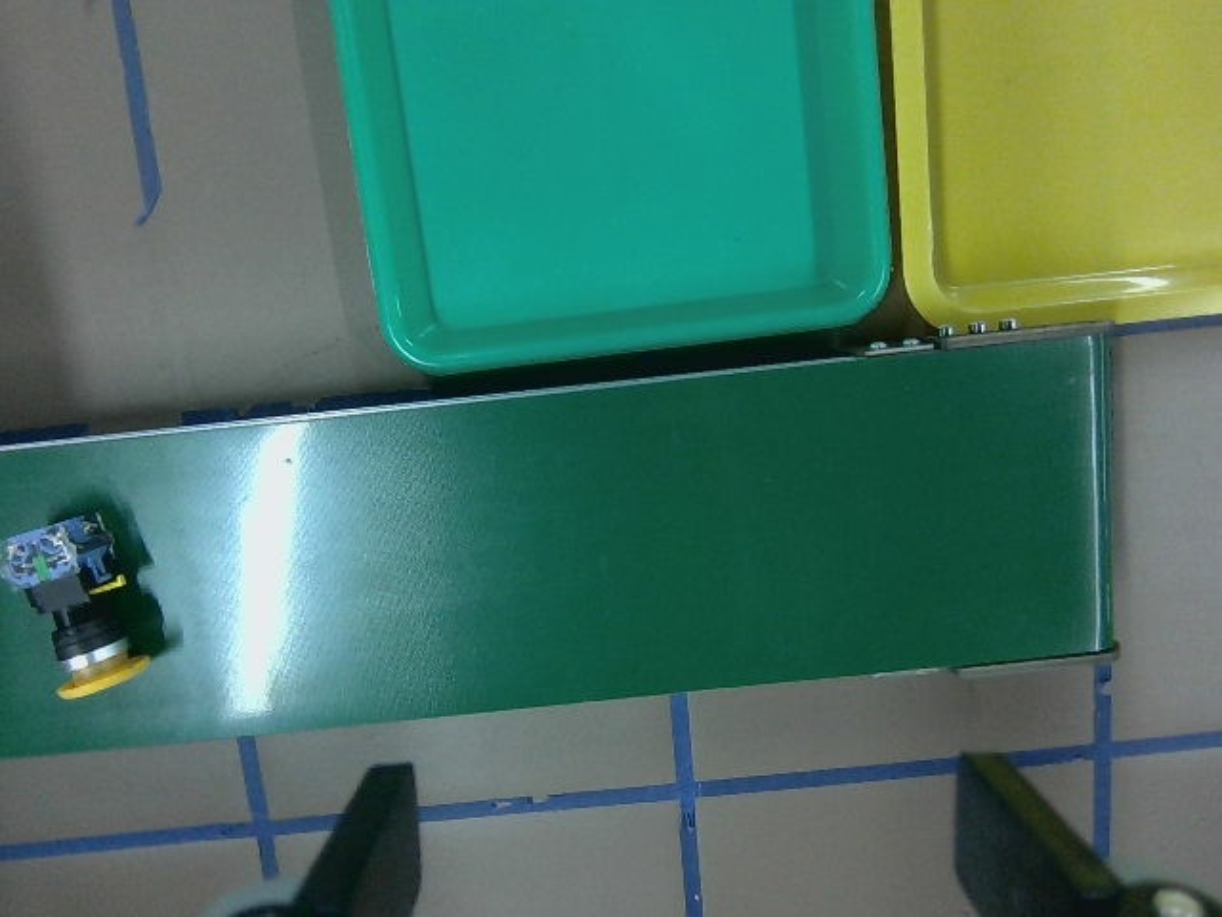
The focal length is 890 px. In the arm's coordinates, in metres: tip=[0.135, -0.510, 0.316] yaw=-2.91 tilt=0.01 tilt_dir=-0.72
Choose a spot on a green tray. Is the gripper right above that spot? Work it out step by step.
Green tray: at (596, 176)
Spot straight below the gripper: (645, 527)
Error right in the picture ≈ -0.019 m
Error up in the picture ≈ 0.170 m
Picture right, in the arm's axes = (cos(yaw), sin(yaw)) = (cos(-2.91), sin(-2.91)) = (-0.973, -0.230)
Picture up, in the arm's axes = (-sin(yaw), cos(yaw)) = (0.230, -0.973)
Move = error right × picture right + error up × picture up = -0.019 × (-0.973, -0.230) + 0.170 × (0.230, -0.973) = (0.058, -0.161) m
Goal = tip + move = (0.135, -0.510) + (0.058, -0.161) = (0.193, -0.671) m
Length of the move = √(0.058² + (-0.161)²) = 0.171 m
Lined up (within 0.02 m)? 0.171 ≥ 0.02, so no
